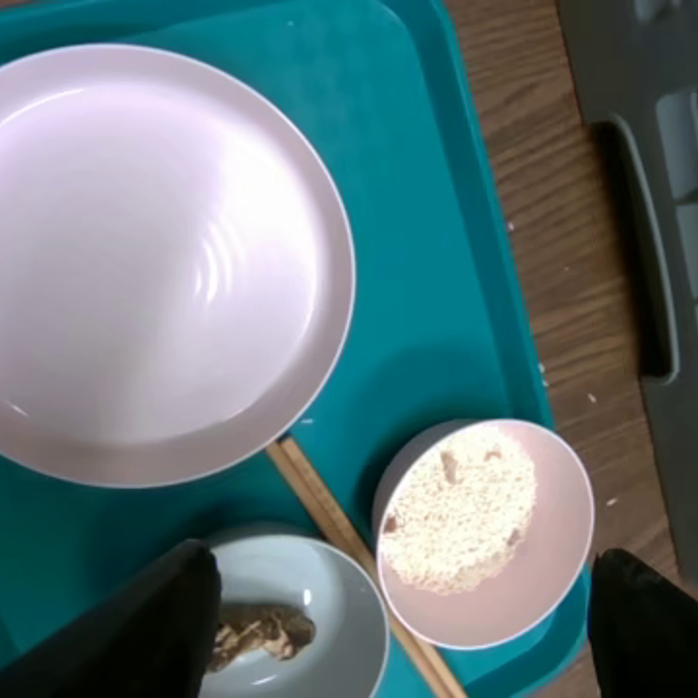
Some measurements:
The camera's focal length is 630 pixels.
Question: from the fingertips, is the pink bowl seen at 475,619 under 5 inches away
Write 1 for yes and 0 for no.
Answer: 0

Question: lateral delta fingertips to the teal tray seen at 20,541
In inches, please. A rough figure will do. Say it as you would aloud.
Answer: seven inches left

Question: How far away along the pointing direction is the teal tray seen at 20,541 from the gripper fingertips, in inches? A rough figure will do. Say it as you would aloud.
Answer: six inches

